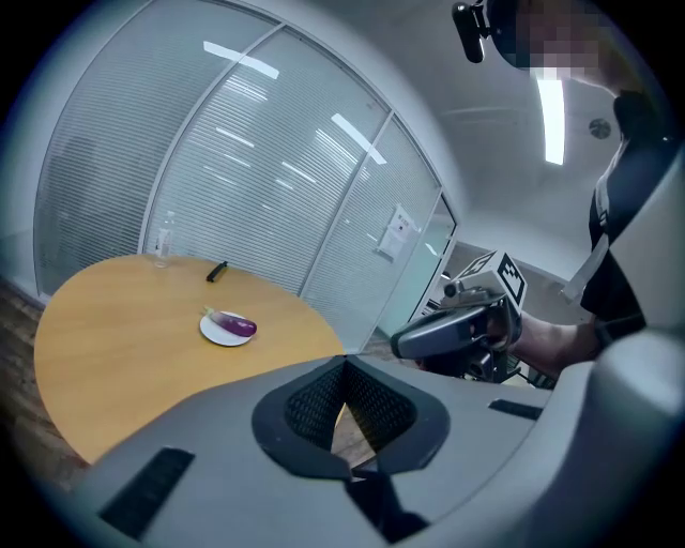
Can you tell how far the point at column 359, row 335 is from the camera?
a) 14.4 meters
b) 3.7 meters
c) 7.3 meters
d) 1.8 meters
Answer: d
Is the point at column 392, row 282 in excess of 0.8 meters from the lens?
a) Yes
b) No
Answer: a
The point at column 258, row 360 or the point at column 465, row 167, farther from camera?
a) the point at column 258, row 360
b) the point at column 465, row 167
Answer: b
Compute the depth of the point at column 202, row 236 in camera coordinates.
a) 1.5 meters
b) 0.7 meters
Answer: b
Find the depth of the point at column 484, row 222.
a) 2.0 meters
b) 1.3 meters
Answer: a
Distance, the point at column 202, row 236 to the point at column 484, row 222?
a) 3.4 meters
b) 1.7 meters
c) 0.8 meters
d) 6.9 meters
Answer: a
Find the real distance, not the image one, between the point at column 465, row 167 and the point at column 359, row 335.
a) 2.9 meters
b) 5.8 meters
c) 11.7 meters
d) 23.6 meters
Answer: a
